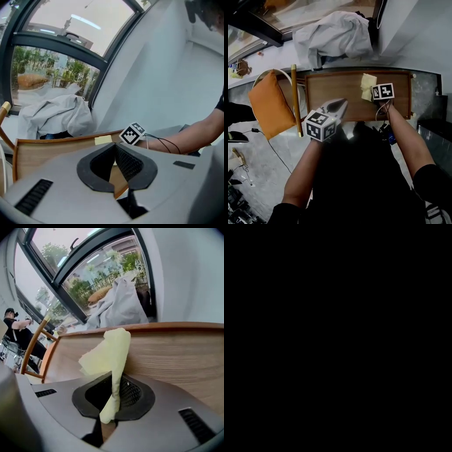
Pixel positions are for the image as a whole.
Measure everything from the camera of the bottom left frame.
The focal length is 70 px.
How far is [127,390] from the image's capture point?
75 millimetres

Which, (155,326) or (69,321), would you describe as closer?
(155,326)

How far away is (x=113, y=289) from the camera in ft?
1.23

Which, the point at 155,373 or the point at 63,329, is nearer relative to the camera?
the point at 155,373

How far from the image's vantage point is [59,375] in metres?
0.18

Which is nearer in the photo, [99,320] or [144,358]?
[144,358]

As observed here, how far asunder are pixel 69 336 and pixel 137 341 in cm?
27.9

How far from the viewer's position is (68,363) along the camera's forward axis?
0.19 m

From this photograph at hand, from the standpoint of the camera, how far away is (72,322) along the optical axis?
113.8cm

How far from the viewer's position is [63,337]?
1.013 ft

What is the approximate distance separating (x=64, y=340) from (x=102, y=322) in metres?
0.25

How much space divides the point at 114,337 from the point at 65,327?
4.765ft

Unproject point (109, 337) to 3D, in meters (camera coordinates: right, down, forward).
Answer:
(-0.003, -0.003, 0.107)

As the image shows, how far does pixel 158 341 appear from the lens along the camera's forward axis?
0.10m

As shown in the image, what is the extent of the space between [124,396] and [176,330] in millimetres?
138

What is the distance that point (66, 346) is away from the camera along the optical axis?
24.8cm

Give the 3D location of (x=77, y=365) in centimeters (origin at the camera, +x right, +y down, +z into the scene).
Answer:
(-9.6, 6.9, 16.4)
